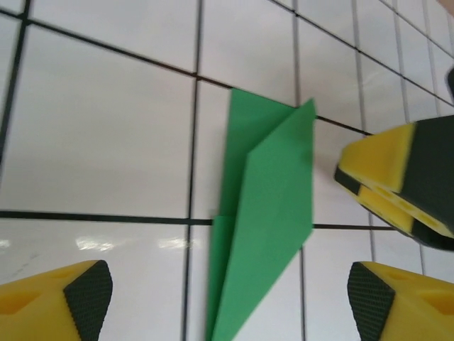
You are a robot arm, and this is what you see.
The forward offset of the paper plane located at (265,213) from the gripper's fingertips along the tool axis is 9.9 centimeters.
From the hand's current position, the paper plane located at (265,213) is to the right.
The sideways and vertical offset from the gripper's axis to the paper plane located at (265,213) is 2.7 centimeters to the right and 4.4 centimeters down.
